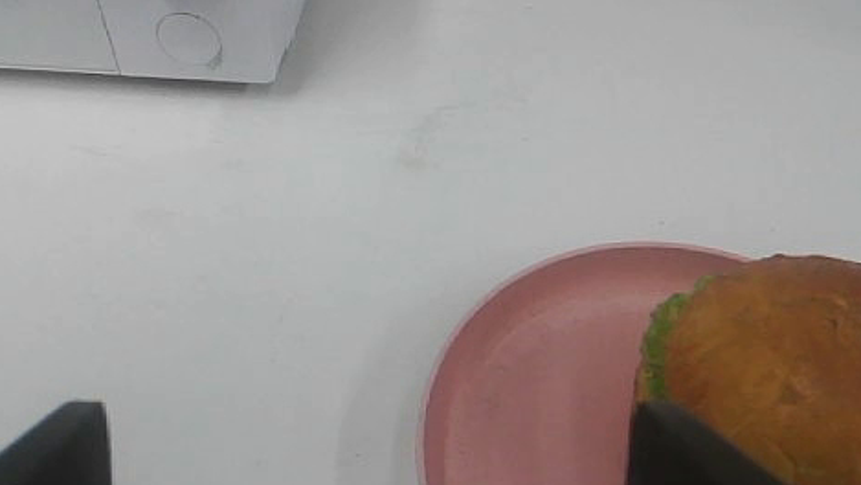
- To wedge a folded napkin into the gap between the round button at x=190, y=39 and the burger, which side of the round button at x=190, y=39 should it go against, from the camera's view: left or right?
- Right
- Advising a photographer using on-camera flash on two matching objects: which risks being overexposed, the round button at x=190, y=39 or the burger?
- The burger
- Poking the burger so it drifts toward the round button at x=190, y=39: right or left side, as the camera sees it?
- Right
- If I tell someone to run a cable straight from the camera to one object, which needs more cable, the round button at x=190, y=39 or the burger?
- The round button
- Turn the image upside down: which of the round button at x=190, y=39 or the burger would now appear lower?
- The round button
